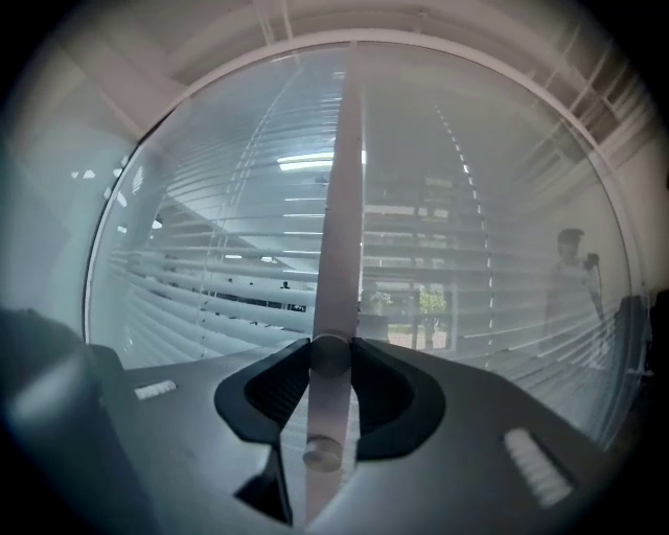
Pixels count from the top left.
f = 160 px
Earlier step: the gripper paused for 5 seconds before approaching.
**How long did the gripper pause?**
5 seconds

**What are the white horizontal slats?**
Window blinds

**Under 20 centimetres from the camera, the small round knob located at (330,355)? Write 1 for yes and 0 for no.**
1

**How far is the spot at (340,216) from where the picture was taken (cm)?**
11.2

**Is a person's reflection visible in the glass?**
Yes, a person's faint reflection is visible on the right.

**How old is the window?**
The photo can't show how old the window is.

